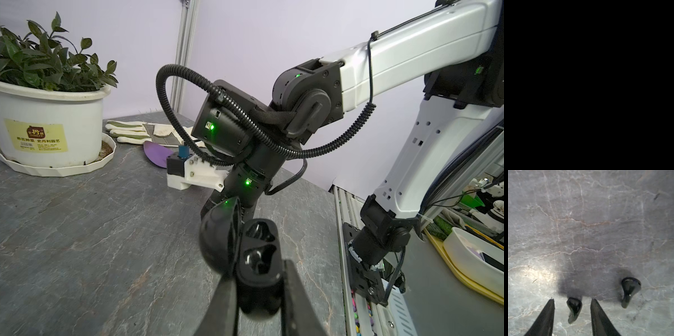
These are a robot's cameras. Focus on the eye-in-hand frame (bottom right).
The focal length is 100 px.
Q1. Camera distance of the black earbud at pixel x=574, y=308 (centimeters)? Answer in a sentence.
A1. Measured from the camera, the black earbud at pixel x=574, y=308 is 10.3 cm away.

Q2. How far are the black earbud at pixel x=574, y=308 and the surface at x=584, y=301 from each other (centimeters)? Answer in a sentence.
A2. The direct distance between the black earbud at pixel x=574, y=308 and the surface at x=584, y=301 works out to 1.3 cm.

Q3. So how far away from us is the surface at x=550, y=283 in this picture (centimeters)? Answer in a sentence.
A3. The distance from the camera to the surface at x=550, y=283 is 9.9 cm.

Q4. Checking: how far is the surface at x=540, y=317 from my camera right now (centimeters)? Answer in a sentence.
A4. The z-distance from the camera to the surface at x=540, y=317 is 6.5 cm.

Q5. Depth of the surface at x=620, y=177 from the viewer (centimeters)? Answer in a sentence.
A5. Measured from the camera, the surface at x=620, y=177 is 8.2 cm away.

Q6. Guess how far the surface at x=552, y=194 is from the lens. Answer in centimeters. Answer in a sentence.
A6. The estimated depth of the surface at x=552, y=194 from the camera is 7.8 cm.

